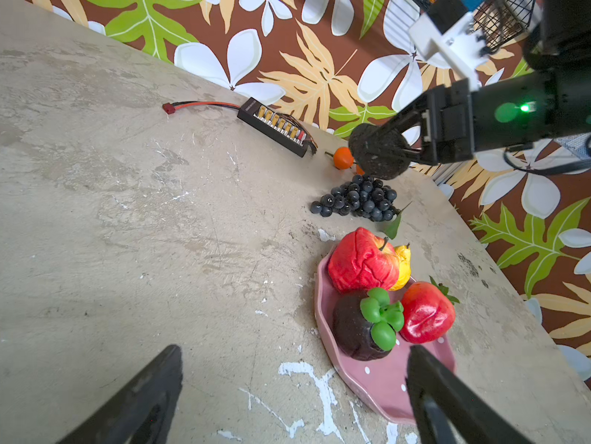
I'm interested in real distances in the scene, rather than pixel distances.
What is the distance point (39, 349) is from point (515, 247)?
0.91 meters

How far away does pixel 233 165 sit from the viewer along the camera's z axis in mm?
356

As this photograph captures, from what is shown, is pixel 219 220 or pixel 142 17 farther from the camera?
pixel 142 17

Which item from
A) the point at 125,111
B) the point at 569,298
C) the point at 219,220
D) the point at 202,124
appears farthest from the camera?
the point at 569,298

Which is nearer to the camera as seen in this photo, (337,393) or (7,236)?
(7,236)

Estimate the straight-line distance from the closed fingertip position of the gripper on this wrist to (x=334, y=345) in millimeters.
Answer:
150

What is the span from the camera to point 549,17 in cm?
19.3

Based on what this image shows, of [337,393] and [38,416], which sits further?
[337,393]

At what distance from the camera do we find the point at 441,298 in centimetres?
30.1

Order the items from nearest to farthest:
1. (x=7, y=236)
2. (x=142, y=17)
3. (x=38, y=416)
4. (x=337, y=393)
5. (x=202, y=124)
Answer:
1. (x=38, y=416)
2. (x=7, y=236)
3. (x=337, y=393)
4. (x=202, y=124)
5. (x=142, y=17)

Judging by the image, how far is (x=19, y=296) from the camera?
16.4cm

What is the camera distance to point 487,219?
0.74m

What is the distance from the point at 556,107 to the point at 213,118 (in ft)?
1.33

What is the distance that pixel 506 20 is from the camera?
524 mm

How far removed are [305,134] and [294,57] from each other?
159 millimetres

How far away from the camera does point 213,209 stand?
28.9 centimetres

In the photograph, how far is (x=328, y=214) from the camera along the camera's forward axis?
0.38 meters

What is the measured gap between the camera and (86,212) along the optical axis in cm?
21.8

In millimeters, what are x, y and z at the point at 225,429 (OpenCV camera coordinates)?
(-50, 137, 176)

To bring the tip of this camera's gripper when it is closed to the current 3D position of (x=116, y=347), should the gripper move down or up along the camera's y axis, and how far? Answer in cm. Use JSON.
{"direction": "down", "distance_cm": 3.2}

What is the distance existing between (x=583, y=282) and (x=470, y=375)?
1.520 ft

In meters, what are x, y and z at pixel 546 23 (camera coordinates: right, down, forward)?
(0.198, -0.147, 0.195)

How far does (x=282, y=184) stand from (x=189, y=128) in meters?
0.15

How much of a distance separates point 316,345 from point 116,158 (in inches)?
11.03

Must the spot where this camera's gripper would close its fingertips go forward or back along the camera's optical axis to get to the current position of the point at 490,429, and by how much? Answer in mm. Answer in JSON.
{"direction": "back", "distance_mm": 36}

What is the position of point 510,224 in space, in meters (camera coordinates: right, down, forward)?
(0.590, 0.006, 0.684)

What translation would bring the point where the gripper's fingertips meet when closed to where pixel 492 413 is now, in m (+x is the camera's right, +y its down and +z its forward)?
(0.051, -0.003, -0.031)
